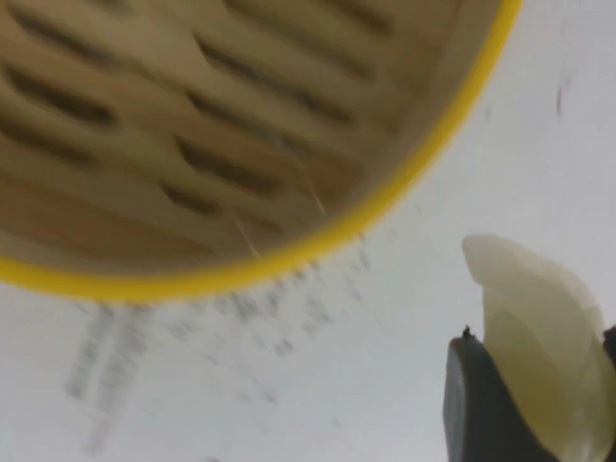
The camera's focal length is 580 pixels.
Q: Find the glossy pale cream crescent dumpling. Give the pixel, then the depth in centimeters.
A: 539,321, 12.2 cm
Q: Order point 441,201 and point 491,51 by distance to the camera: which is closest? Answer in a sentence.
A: Comparing point 441,201 and point 491,51, the smaller distance from the camera belongs to point 491,51.
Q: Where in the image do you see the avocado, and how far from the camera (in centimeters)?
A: There isn't an avocado in this view.
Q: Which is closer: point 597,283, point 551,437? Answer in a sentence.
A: The nearer to the camera, of point 597,283 and point 551,437, is point 551,437.
